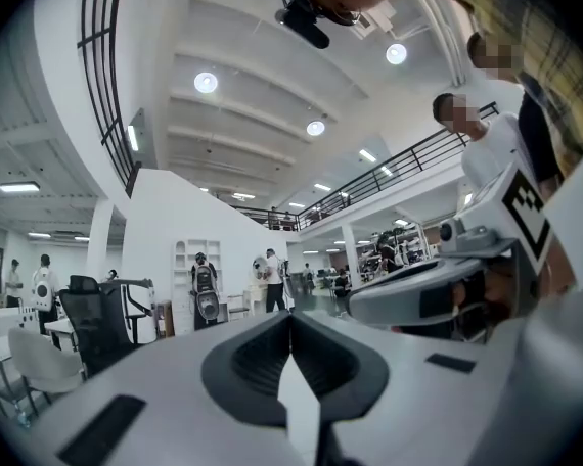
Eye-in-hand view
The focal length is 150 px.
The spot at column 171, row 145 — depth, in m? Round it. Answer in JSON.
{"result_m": 4.16}
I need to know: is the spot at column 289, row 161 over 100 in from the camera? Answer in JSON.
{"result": true}
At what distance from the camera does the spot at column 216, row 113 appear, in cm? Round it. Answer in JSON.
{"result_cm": 373}
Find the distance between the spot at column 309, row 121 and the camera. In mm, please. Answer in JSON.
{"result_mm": 4533}
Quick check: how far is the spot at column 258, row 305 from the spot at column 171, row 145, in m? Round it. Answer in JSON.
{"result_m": 5.87}
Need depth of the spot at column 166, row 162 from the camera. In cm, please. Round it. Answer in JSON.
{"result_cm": 447}
